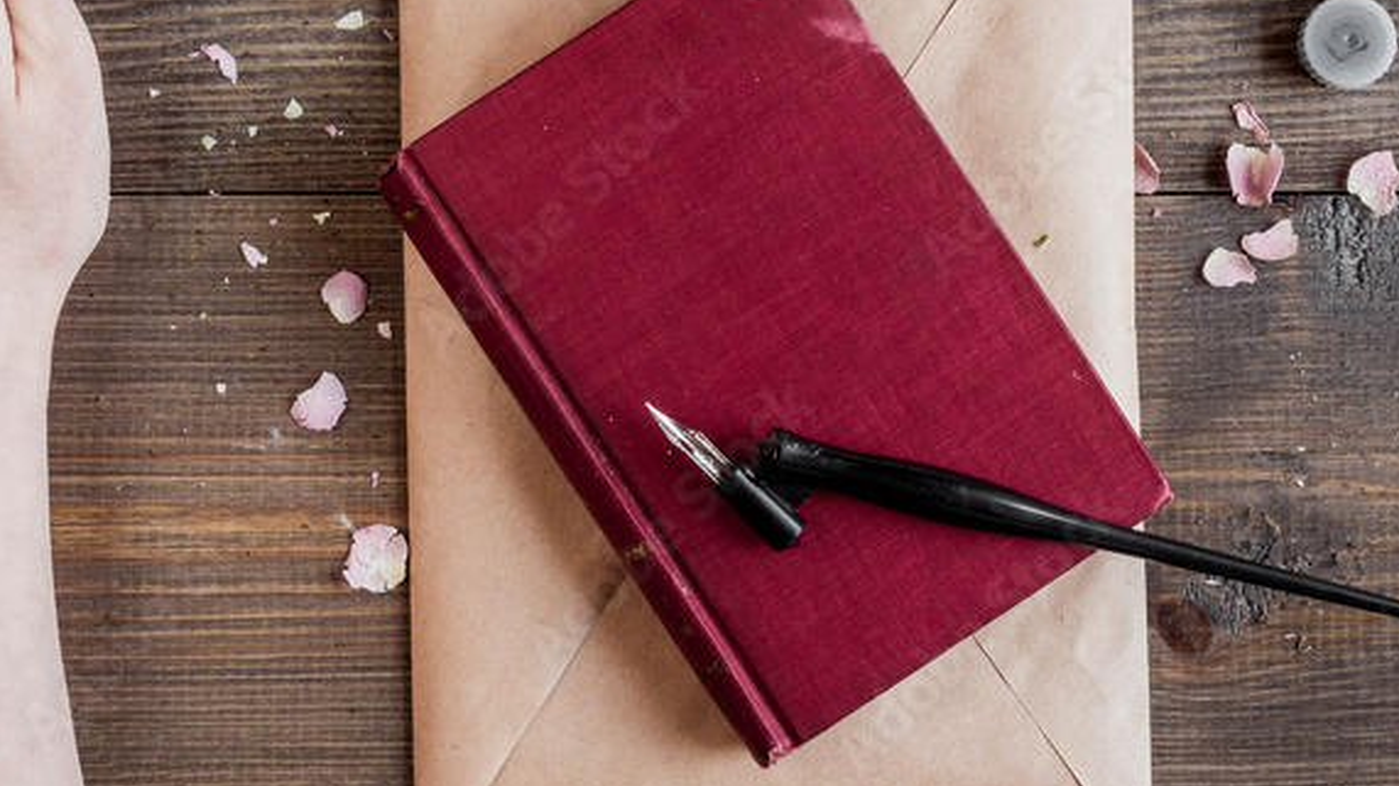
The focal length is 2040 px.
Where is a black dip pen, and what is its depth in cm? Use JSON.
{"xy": [983, 508], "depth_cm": 43.8}
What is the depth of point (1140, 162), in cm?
48.3
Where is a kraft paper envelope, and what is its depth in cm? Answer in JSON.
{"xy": [1022, 131], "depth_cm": 47.5}
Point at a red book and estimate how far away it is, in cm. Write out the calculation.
Pixel: (763, 317)
Opposite edges: (586, 30), (961, 632)
Size in the image = √((961 − 586)² + (632 − 30)²) = 709 px
True size ≈ 15.8 cm
Depth = focal length × true size ÷ size in the image = 2040 × 15.8 ÷ 709 = 45.5 cm
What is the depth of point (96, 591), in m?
0.473
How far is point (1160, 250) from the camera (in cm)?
48.5
